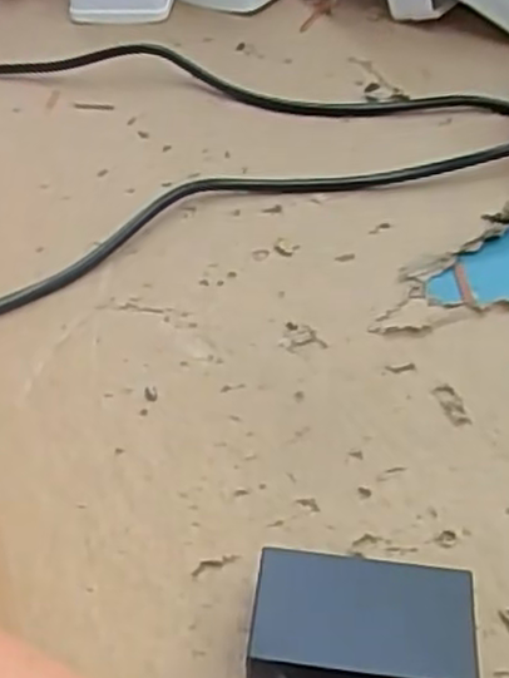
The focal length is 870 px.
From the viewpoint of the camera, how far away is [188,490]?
24.0cm

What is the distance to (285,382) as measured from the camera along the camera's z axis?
271 mm

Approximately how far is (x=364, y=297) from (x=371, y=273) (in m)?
0.01

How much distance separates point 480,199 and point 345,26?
0.571ft

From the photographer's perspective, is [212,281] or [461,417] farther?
[212,281]

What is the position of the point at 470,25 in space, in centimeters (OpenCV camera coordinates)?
(11.0, -16.0, 45.0)

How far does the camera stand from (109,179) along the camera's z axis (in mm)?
359

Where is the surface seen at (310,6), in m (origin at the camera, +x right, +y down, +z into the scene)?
(0.030, -0.182, 0.477)

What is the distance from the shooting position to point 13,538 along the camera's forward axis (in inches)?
9.05

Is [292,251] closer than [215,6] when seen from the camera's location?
Yes

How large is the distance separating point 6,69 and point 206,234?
17.5cm

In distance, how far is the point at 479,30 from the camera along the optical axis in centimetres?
44.7

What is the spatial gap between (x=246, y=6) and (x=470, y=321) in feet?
0.89

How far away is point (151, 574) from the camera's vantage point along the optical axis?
0.22 m

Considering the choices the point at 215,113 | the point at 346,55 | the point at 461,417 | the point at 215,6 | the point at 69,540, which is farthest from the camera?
the point at 215,6

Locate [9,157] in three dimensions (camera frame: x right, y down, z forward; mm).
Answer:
(-108, -80, 374)

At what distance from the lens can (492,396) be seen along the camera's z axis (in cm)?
26.5

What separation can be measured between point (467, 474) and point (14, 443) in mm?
131

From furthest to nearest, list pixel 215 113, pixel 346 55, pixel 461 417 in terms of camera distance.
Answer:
pixel 346 55 > pixel 215 113 > pixel 461 417

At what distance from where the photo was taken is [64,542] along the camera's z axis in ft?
0.75

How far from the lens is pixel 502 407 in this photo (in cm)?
26.2

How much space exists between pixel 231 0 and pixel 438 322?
0.899 ft

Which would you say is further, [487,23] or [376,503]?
[487,23]
